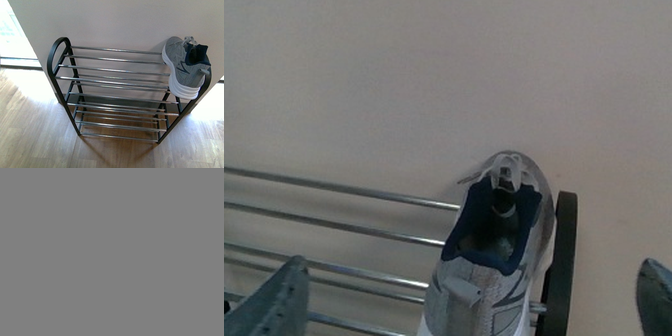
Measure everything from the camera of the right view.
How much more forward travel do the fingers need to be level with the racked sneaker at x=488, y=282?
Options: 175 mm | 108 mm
175 mm
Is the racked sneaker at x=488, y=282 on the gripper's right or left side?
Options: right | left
right
